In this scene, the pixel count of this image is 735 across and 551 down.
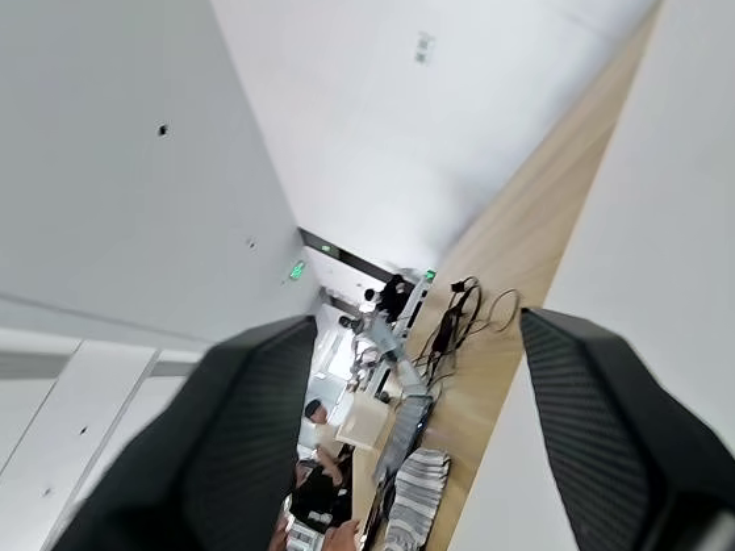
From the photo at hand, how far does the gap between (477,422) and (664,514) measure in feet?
1.966

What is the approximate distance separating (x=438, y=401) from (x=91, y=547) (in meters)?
0.842

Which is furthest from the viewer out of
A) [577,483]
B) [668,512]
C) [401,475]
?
[401,475]

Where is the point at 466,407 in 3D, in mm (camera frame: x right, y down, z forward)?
(174, 232, 676)

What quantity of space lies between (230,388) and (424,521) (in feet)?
1.937

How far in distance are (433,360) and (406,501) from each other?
17.21 inches

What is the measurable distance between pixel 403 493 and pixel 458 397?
0.198m

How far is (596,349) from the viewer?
67 mm

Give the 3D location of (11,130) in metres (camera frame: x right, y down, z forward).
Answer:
(-0.983, -0.396, 1.181)

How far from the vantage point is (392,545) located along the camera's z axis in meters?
0.571

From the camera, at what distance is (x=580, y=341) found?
2.74 inches

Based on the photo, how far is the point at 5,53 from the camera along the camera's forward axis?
3.615 ft

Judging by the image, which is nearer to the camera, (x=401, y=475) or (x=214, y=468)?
(x=214, y=468)

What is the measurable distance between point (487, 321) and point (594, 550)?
29.43 inches

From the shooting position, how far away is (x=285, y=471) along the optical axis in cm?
8.1

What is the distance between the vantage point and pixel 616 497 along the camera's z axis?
0.185ft

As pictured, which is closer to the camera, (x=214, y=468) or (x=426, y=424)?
(x=214, y=468)

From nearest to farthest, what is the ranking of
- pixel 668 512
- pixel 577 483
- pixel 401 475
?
pixel 668 512 → pixel 577 483 → pixel 401 475

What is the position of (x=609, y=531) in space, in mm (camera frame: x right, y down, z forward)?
(38, 41, 58)

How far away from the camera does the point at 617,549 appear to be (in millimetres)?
55

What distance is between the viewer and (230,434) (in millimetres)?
63

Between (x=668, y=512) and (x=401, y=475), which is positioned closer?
(x=668, y=512)

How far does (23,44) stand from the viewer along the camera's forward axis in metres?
1.129
